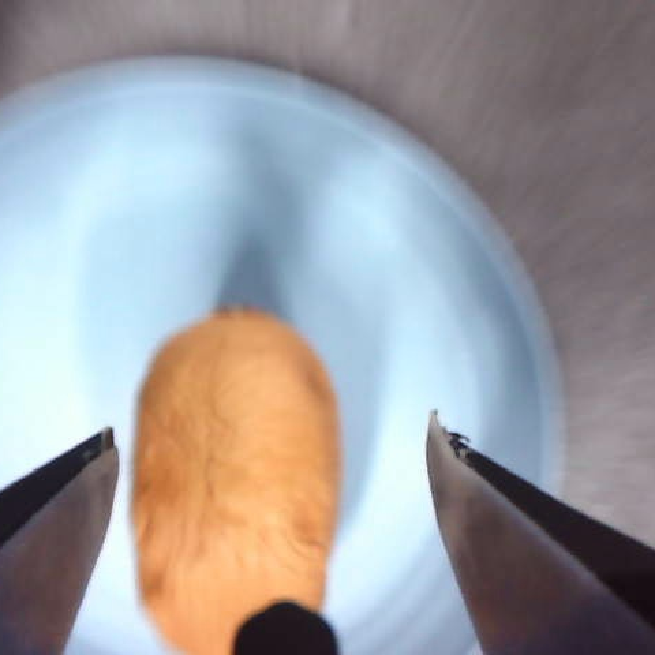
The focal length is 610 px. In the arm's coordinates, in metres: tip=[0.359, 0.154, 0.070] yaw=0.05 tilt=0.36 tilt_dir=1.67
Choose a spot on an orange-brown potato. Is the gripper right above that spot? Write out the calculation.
Orange-brown potato: at (239, 446)
Going straight down, the gripper lands at: (275, 444)
Offset right in the picture ≈ -0.008 m
Offset up in the picture ≈ -0.001 m
Picture right, in the arm's axes = (cos(yaw), sin(yaw)) = (cos(0.05), sin(0.05)) = (0.999, 0.050)
Picture up, in the arm's axes = (-sin(yaw), cos(yaw)) = (-0.050, 0.999)
Move = offset right · picture right + offset up · picture up = -0.008 · (0.999, 0.050) + (-0.001) · (-0.050, 0.999) = (-0.008, -0.001) m
New position = tip + move = (0.359, 0.154) + (-0.008, -0.001) = (0.351, 0.153) m
Length of the move = √((-0.008)² + (-0.001)²) = 0.008 m
Lined up (within 0.02 m)? 0.008 < 0.02, so yes
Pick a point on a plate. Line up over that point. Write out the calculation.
Plate: at (133, 197)
Going straight down, the gripper lands at: (275, 444)
Offset right in the picture ≈ -0.042 m
Offset up in the picture ≈ 0.061 m
Picture right, in the arm's axes = (cos(yaw), sin(yaw)) = (cos(0.05), sin(0.05)) = (0.999, 0.050)
Picture up, in the arm's axes = (-sin(yaw), cos(yaw)) = (-0.050, 0.999)
Move = offset right · picture right + offset up · picture up = -0.042 · (0.999, 0.050) + 0.061 · (-0.050, 0.999) = (-0.045, 0.059) m
New position = tip + move = (0.359, 0.154) + (-0.045, 0.059) = (0.314, 0.213) m
Length of the move = √((-0.045)² + 0.059²) = 0.074 m
Lined up before the move (within 0.02 m)? 0.074 ≥ 0.02, so no
